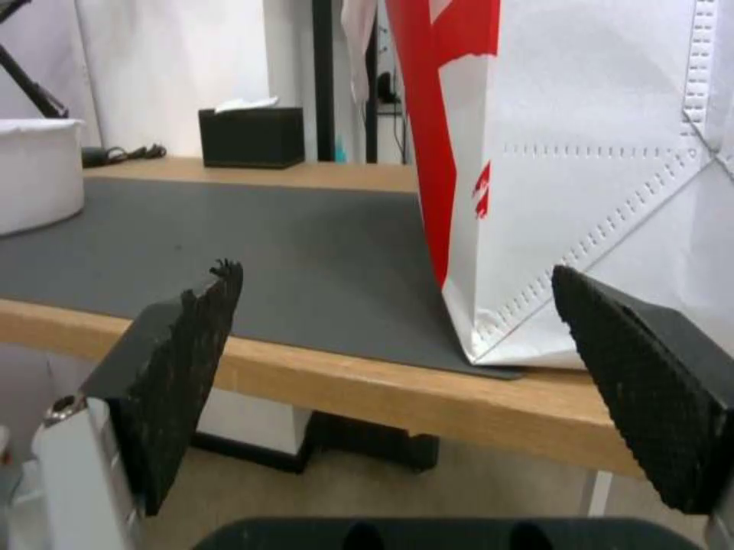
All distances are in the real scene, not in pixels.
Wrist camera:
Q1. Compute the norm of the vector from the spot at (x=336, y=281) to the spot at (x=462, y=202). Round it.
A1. around 0.16 m

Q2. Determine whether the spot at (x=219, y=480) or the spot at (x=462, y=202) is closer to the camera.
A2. the spot at (x=462, y=202)

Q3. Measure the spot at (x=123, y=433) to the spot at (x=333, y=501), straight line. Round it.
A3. around 1.16 m

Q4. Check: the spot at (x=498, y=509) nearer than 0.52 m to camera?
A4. no

